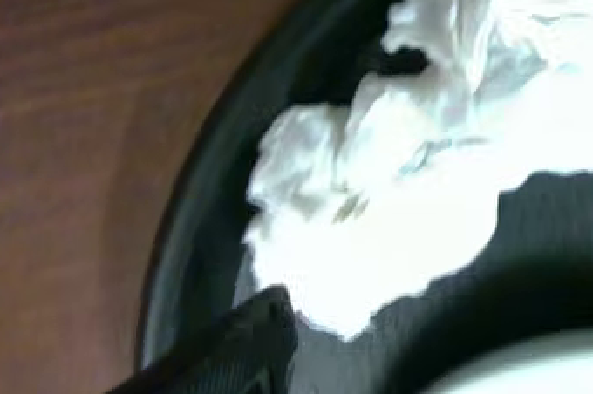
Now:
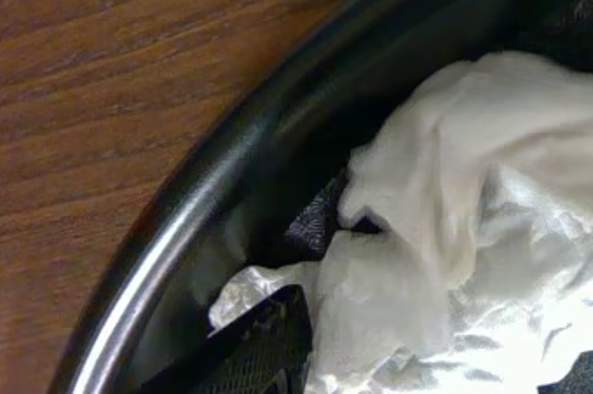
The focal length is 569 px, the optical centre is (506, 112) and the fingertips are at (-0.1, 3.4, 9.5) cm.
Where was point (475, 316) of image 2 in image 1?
[475, 121]
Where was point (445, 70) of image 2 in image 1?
out of view
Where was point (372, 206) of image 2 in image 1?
[406, 45]
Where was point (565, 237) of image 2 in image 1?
[540, 59]
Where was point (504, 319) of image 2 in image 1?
[493, 116]
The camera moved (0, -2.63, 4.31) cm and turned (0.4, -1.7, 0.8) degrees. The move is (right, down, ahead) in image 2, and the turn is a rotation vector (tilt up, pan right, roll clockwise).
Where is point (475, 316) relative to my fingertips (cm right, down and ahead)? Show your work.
Same point in image 1: (475, 121)
Lens distortion: small
Corrected for the turn = (475, 121) rotated by (-0.4, 1.7, -0.8) degrees = (492, 125)
Parallax in y = 125 - 316 = -191 px
Pixels from centre = 125 - 112 = 13 px
Depth = (focal length * move down - pixels from centre * move ahead) / parallax = (569 * (-2.63) - 13 * 4.31) / (-191) = (-1496.47 - 56.03) / (-191) = -1552.5 / (-191) = 8.1 cm
Right of the camera = (x - centre x) * depth / focal length = (475 - 506) * 8.1 / 569 = -0.4 cm
Down from the camera = (y - centre y) * depth / focal length = (316 - 112) * 8.1 / 569 = 2.9 cm
Offset = (right, down, depth) - fingertips = (-0.4, 2.9, 8.1) - (-0.1, 3.4, 9.5) = (-0.3, -0.5, -1.4) cm
Would closing now pinch that exact spot? yes
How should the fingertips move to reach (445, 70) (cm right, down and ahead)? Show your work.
Same point in image 1: out of view, so can't triangulate
Depth by eye ~ 8.2 cm
Right of the camera = (x - centre x) * depth / focal length = (445 - 506) * 8.2 / 569 = -0.9 cm
Down from the camera = (y - centre y) * depth / focal length = (70 - 112) * 8.2 / 569 = -0.6 cm
Offset = (right, down, depth) - fingertips = (-0.9, -0.6, 8.2) - (-0.1, 3.4, 9.5) = (-0.8, -4.0, -1.3) cm
Would closing now pinch that exact spot? no
